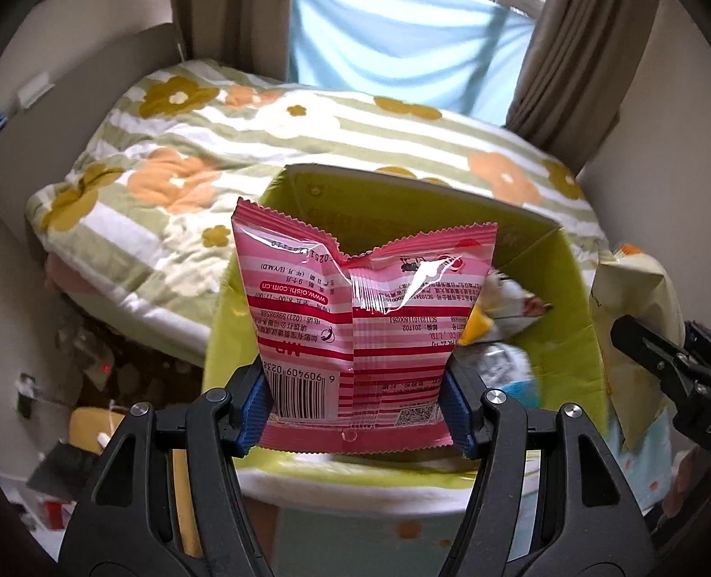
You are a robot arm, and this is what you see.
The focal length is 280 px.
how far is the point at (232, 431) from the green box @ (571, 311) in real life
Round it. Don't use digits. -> Twenty-nine centimetres
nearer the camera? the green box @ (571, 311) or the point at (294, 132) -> The green box @ (571, 311)
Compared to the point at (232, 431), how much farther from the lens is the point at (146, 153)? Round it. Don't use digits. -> Forty-nine centimetres
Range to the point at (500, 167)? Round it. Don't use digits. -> Eighty-one centimetres
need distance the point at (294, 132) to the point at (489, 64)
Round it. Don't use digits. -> Ninety-four centimetres
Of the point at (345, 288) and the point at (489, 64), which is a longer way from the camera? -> The point at (489, 64)
